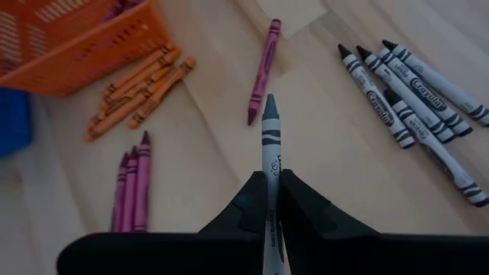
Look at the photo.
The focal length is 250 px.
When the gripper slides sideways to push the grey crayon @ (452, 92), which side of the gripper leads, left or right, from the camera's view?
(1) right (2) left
(1) right

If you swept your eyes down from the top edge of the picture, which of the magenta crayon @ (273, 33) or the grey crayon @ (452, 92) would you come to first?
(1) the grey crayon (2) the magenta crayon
(2) the magenta crayon

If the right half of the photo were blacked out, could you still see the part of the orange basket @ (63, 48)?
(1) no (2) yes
(2) yes

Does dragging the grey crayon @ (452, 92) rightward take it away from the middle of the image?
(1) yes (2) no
(1) yes

